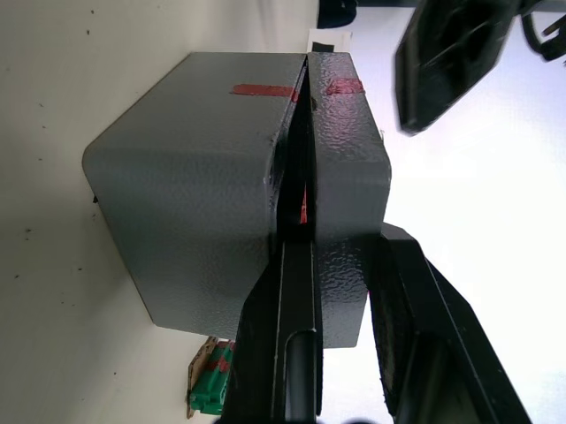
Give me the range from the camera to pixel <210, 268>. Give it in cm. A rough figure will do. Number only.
9
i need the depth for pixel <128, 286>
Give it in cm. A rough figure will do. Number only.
10
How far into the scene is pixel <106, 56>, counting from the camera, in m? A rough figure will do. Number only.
0.08
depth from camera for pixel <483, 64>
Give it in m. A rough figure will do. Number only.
0.11
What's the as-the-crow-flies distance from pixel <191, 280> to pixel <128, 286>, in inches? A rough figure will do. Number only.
1
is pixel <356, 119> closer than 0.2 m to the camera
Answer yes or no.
yes
